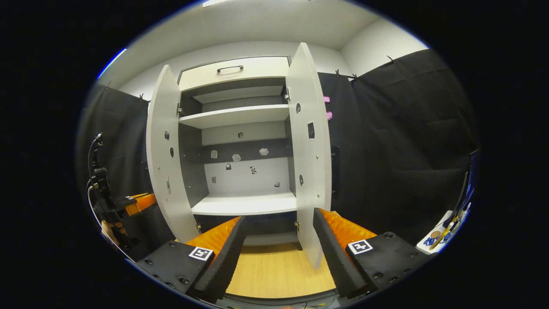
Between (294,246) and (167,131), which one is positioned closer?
(167,131)

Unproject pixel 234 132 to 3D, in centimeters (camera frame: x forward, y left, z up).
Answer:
(74.6, 23.3, 16.2)

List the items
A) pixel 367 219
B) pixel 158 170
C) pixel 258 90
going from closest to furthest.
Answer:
pixel 158 170
pixel 258 90
pixel 367 219

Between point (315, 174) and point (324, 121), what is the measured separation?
13.9 cm

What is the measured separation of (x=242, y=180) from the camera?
770 mm

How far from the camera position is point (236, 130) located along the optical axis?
2.451ft

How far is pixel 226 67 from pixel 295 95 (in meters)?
0.31

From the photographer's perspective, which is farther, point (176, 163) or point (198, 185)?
point (198, 185)

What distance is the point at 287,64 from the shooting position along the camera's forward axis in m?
0.47

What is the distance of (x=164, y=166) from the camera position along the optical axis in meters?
0.35

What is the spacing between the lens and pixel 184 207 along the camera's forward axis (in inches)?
17.11

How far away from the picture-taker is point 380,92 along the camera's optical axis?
0.68 metres

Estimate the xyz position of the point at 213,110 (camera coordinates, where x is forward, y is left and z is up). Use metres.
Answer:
(0.685, 0.354, 0.310)

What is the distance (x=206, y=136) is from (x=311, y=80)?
66.4 centimetres

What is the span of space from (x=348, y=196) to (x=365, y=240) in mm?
1045

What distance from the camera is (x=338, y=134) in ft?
3.02

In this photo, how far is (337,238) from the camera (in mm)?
82
